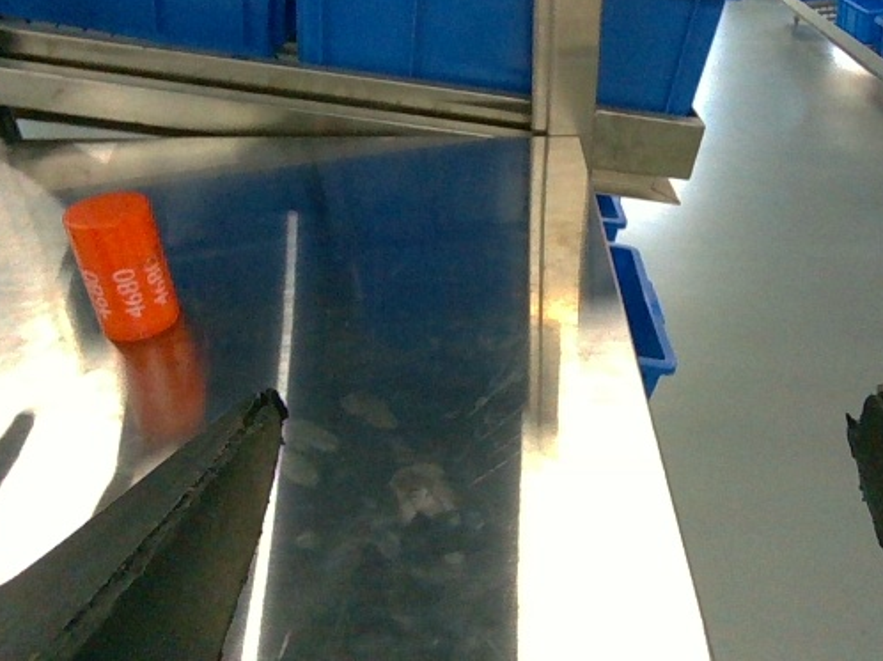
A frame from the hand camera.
| sideways alignment to the capacitor (inches) | left: 9.3 |
| approach-axis distance from the gripper tips to the capacitor (inches) | 10.9 |
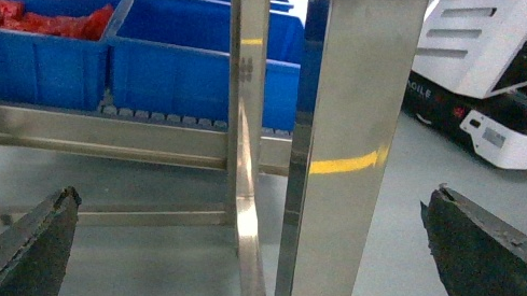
| sideways alignment to the steel table leg at 344,159 (inches) | right: 2.0 |
| approach-axis distance from the gripper tips to the steel table leg at 344,159 (inches) | 3.1 |
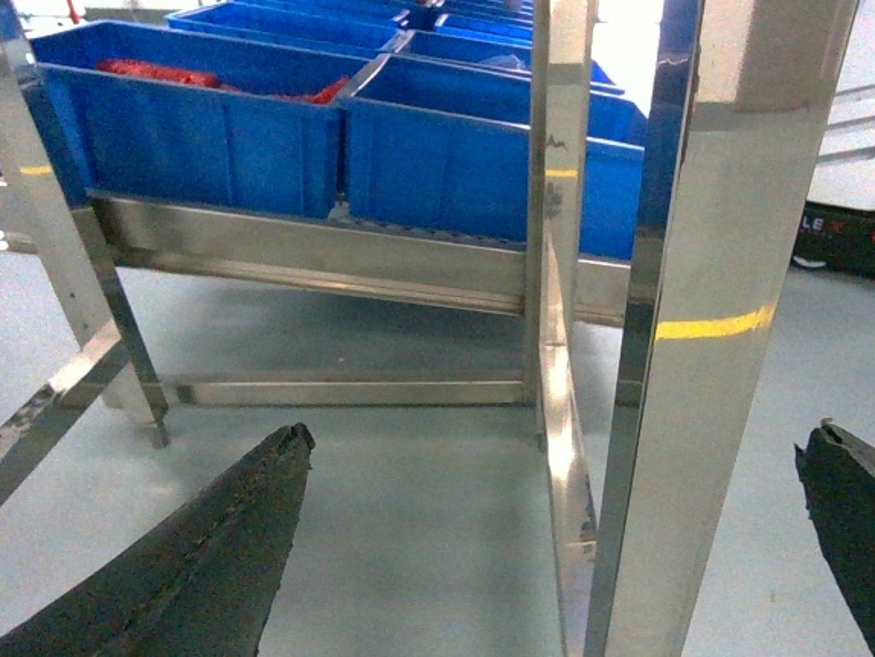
| sideways alignment to the steel rack post at 717,275 (inches) | right: 2.2 |
| approach-axis distance from the gripper tips to the steel rack post at 717,275 (inches) | 3.4 |
